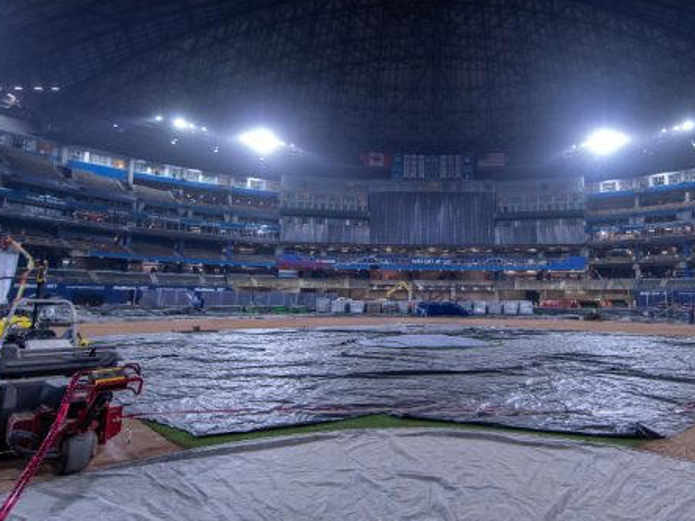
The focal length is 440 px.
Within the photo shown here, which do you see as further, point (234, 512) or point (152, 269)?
point (152, 269)

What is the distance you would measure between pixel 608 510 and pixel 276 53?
4611cm

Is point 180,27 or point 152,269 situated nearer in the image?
point 180,27

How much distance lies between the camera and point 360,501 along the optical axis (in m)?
3.81

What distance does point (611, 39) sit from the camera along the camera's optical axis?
34568 millimetres

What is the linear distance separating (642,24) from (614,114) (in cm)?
1466

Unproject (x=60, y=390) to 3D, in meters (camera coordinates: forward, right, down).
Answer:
(5.18, -2.77, 1.29)

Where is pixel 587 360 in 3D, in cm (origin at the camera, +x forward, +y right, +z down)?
(1114, 664, 276)

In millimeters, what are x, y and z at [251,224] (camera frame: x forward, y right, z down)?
(67362, -12699, -5311)

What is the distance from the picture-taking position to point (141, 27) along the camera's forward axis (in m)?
38.2

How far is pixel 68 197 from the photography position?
2253 inches

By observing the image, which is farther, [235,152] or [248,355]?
[235,152]

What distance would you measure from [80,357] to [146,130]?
5898 centimetres

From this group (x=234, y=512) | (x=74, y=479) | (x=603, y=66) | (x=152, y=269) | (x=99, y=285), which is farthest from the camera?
(x=152, y=269)

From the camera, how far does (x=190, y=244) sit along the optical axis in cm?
6432

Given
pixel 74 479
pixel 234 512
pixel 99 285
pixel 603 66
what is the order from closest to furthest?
1. pixel 234 512
2. pixel 74 479
3. pixel 603 66
4. pixel 99 285

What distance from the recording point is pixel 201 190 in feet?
221

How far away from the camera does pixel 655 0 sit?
28696 mm

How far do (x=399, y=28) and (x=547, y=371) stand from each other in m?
39.1

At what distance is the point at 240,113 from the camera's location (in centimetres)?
5150

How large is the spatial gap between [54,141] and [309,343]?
178ft

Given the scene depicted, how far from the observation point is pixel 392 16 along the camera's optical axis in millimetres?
37802

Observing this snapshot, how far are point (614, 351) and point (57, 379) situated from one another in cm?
1389
